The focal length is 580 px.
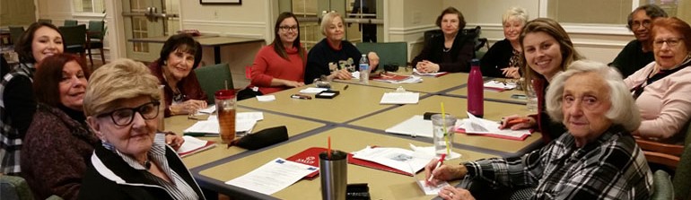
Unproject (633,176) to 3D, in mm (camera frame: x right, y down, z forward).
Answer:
(737, 195, 1492)

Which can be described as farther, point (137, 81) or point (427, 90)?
point (427, 90)

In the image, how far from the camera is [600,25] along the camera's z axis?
5293 millimetres

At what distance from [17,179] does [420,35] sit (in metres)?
5.02

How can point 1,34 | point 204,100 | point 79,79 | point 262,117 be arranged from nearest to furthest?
point 79,79, point 262,117, point 204,100, point 1,34

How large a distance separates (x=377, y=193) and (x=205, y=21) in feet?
20.3

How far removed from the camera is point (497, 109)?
2885 mm

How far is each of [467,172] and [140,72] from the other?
40.8 inches

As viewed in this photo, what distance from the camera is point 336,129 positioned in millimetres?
2514

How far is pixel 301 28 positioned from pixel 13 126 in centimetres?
461

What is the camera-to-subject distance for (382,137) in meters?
2.35

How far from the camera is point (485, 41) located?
5.76m

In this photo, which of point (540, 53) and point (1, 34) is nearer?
point (540, 53)

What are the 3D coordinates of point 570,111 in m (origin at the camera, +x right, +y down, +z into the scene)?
(0.65, 0.03, 1.67)

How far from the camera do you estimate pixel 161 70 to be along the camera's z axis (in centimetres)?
314

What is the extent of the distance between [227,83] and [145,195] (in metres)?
2.28

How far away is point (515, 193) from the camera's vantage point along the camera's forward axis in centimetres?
201

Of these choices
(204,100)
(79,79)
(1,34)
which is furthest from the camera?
(1,34)

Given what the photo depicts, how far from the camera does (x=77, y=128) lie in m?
1.87

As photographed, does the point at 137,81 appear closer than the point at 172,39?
Yes

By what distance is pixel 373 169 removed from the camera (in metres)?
1.93

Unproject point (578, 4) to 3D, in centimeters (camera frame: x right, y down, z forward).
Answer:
(217, -90, 543)

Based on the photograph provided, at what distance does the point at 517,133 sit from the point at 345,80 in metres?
1.72
